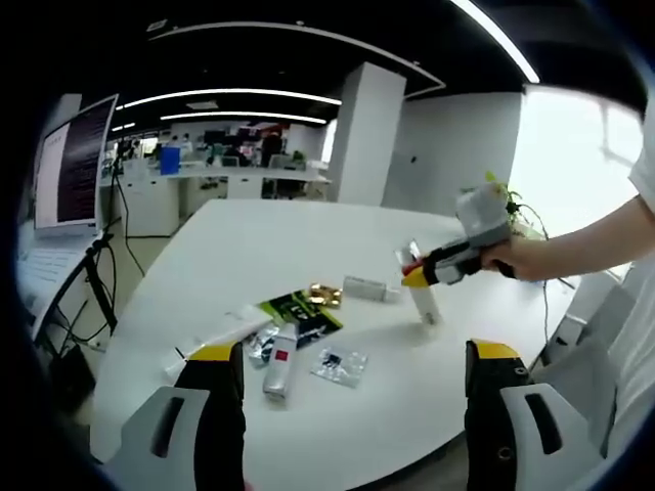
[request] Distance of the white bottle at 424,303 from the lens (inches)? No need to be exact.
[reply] 13 inches
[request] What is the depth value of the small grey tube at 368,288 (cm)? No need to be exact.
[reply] 42 centimetres
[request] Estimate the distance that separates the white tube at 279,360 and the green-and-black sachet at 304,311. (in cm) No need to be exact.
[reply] 13 centimetres
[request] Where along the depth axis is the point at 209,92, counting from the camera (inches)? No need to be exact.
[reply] 116 inches
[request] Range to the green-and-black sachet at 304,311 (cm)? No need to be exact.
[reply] 35 centimetres
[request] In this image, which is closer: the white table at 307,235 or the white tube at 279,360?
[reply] the white tube
